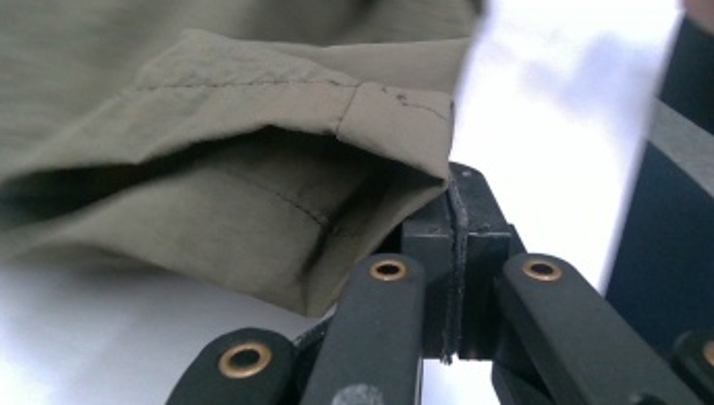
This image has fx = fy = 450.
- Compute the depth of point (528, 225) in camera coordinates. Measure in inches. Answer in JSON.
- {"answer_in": 6.6}
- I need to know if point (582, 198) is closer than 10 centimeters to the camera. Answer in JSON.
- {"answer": false}
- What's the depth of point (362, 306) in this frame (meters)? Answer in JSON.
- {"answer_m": 0.066}
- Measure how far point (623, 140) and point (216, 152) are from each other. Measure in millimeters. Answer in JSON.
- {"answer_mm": 188}
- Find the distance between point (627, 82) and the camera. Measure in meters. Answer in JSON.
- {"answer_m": 0.228}
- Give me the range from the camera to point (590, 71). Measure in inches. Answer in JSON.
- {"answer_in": 8.8}
